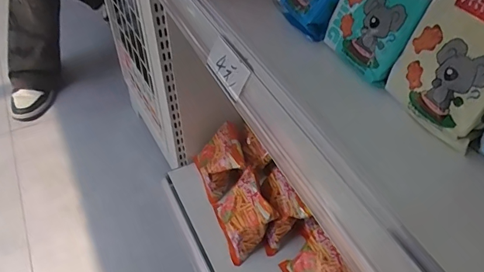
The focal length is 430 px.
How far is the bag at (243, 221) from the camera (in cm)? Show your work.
Edge pixels: (249, 166), (235, 265)
True size ≈ 19.0 cm
Apparent size = √((249 - 235)² + (265 - 166)²) = 100 px
Distance from the camera = focal length · true size / apparent size = 430 · 19.0 / 100 = 81.7 cm
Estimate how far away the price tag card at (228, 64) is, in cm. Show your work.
Edge pixels: (218, 36), (235, 100)
True size ≈ 6.7 cm
Apparent size = √((235 - 218)² + (100 - 36)²) = 66 px
Distance from the camera = focal length · true size / apparent size = 430 · 6.7 / 66 = 43.7 cm
